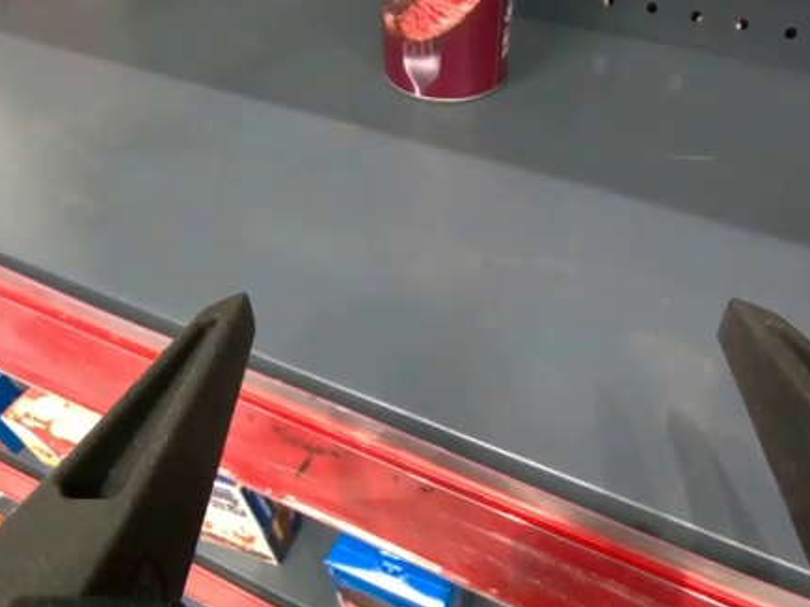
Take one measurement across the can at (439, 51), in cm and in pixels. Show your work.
Actual size ≈ 5.6 cm
Edge pixels: (384, 51), (507, 51)
Size in pixels = 507 - 384 = 123 px
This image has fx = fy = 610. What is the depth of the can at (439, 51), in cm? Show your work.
Distance = focal length * actual size / size in pixels = 610 * 5.6 / 123 = 27.8 cm
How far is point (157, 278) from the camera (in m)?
0.203
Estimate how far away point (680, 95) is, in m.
0.261
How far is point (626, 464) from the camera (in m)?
0.158
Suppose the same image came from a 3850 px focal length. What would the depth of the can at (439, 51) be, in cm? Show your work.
Distance = focal length * actual size / size in pixels = 3850 * 5.6 / 123 = 175.3 cm
